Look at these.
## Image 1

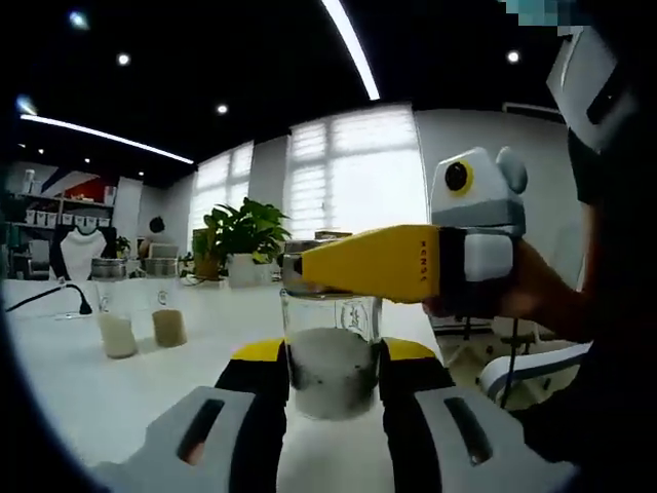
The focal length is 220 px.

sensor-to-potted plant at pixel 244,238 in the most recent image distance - 798 mm
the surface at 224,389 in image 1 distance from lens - 55 mm
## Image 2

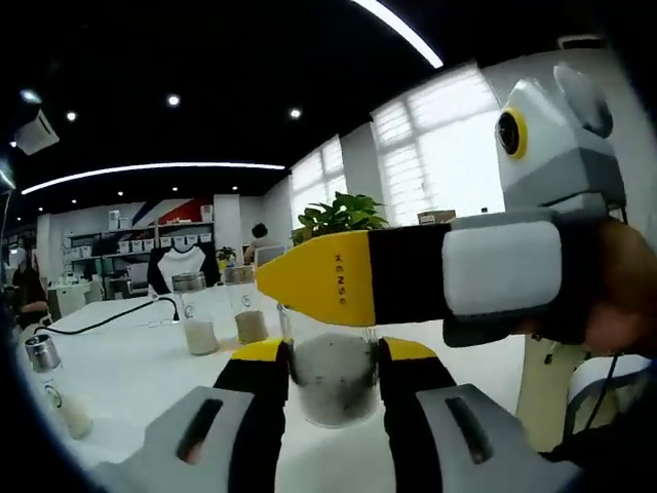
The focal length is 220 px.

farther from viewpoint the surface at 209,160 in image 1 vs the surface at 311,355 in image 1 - the surface at 209,160 in image 1
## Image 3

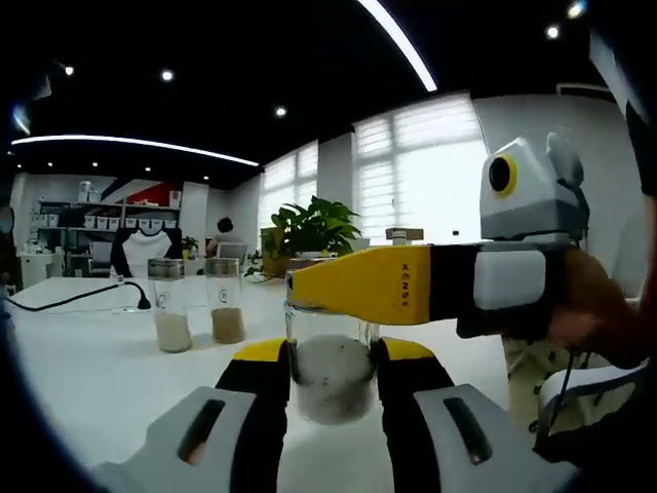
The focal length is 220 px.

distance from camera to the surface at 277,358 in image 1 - 83 mm
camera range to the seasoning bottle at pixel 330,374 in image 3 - 81 mm
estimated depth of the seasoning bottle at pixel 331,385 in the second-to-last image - 81 mm
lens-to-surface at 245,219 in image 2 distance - 5076 mm
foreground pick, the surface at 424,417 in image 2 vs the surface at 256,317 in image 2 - the surface at 424,417 in image 2
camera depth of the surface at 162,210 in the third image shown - 3565 mm
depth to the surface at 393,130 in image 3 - 2371 mm
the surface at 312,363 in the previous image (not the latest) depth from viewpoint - 82 mm
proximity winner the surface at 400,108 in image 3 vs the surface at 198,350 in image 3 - the surface at 198,350 in image 3
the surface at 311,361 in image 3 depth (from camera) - 82 mm
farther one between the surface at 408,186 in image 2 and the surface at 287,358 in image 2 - the surface at 408,186 in image 2
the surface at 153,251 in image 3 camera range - 826 mm
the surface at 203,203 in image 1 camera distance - 3349 mm
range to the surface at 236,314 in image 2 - 294 mm
